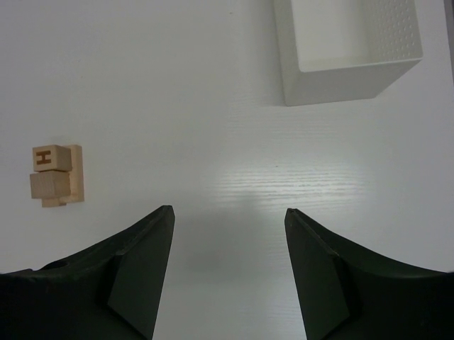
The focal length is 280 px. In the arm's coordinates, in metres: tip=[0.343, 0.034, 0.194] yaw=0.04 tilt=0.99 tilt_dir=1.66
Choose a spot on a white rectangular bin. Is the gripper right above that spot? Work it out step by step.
White rectangular bin: at (347, 42)
Where the gripper would land: (241, 212)
Gap right in the image ≈ 0.144 m
Gap up in the image ≈ 0.221 m
Image right, in the arm's axes = (cos(yaw), sin(yaw)) = (cos(0.04), sin(0.04)) = (0.999, 0.040)
Image up, in the arm's axes = (-sin(yaw), cos(yaw)) = (-0.040, 0.999)
Move = gap right × image right + gap up × image up = 0.144 × (0.999, 0.040) + 0.221 × (-0.040, 0.999) = (0.135, 0.227) m
Target = tip + move = (0.343, 0.034) + (0.135, 0.227) = (0.478, 0.261) m
Distance to move = √(0.135² + 0.227²) = 0.264 m
Lined up (within 0.02 m)? 0.264 ≥ 0.02, so no
